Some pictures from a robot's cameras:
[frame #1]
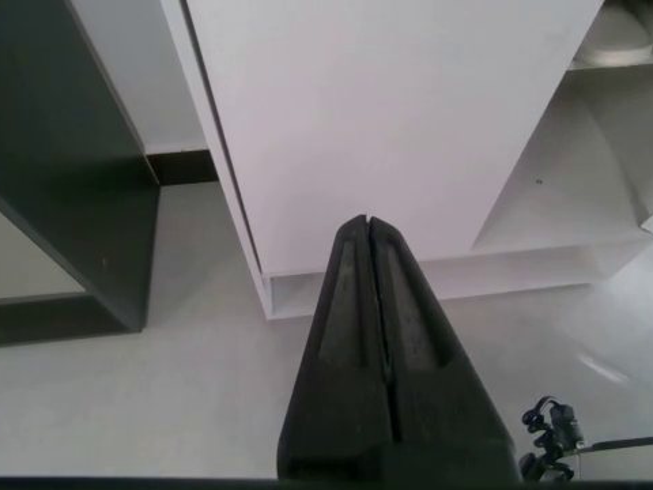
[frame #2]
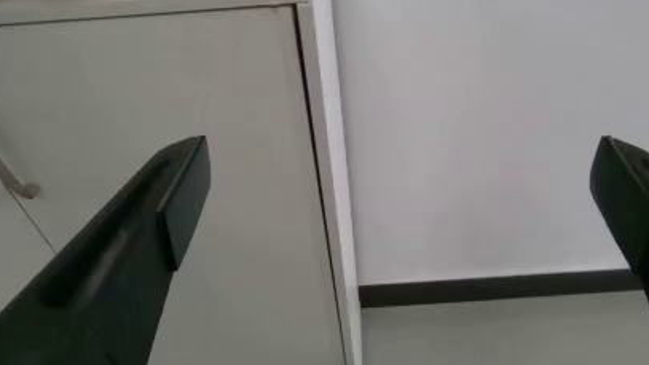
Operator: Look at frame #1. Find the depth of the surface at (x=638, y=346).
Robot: 69.1 centimetres
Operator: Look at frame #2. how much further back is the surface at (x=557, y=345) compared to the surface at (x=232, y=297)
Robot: 31.0 centimetres
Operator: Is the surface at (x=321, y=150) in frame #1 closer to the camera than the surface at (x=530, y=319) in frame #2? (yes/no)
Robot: Yes
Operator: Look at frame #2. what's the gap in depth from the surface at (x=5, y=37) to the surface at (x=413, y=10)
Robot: 30.8 centimetres
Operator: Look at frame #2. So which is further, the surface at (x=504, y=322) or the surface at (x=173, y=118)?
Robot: The surface at (x=504, y=322)
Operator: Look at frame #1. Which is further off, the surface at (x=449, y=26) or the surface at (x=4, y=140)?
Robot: The surface at (x=4, y=140)
